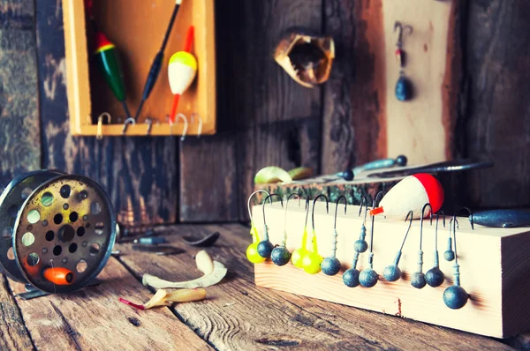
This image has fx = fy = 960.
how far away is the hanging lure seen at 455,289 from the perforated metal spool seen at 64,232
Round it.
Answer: 28 cm
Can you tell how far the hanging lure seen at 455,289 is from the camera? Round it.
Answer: 60 cm
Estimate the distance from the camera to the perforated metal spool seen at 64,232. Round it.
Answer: 69 cm
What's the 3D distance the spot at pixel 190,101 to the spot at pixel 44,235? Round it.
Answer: 28 cm
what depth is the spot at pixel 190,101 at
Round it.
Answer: 91 cm
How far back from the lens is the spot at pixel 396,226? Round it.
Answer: 64 cm
